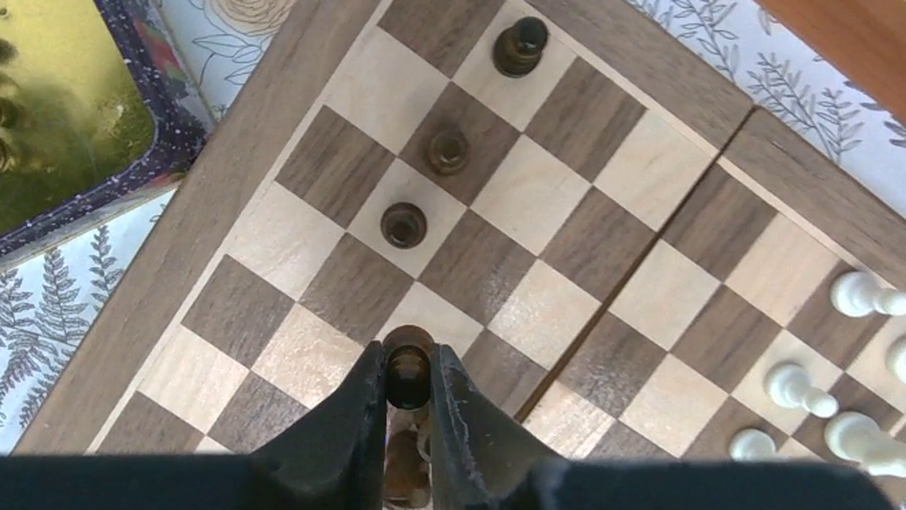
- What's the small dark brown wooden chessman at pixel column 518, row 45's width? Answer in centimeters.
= 1.4
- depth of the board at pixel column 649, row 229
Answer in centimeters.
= 20.4
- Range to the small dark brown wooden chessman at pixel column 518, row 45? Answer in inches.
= 6.7
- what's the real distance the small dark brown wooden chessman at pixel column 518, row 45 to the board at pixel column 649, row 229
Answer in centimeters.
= 7.9
